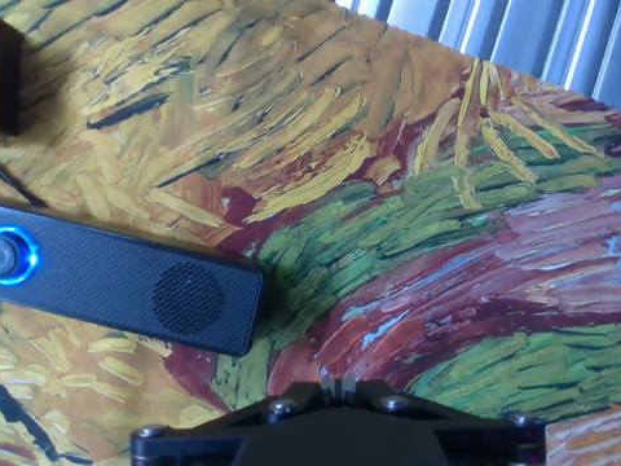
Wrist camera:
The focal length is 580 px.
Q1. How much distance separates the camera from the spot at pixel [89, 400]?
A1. about 42.7 cm

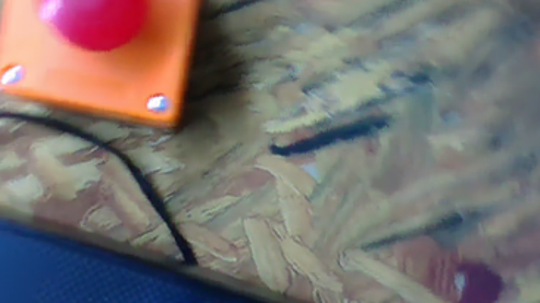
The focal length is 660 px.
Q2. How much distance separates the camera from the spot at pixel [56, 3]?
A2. about 23.3 cm

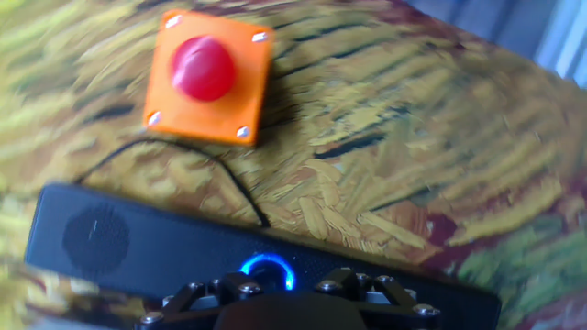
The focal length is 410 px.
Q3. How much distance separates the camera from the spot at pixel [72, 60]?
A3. about 33.3 cm

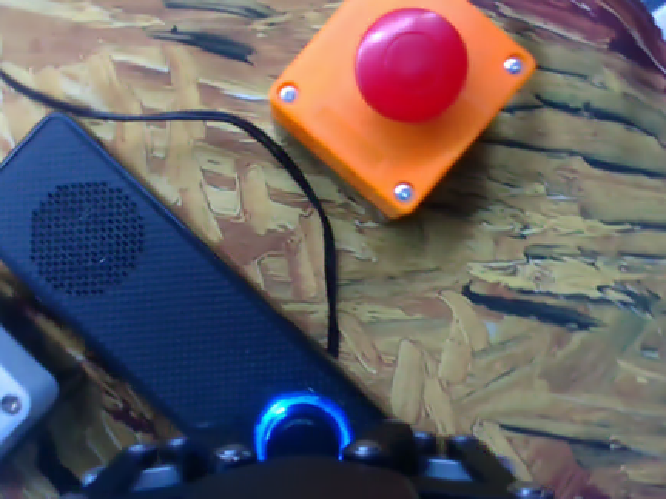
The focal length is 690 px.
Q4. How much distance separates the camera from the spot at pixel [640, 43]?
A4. about 33.5 cm

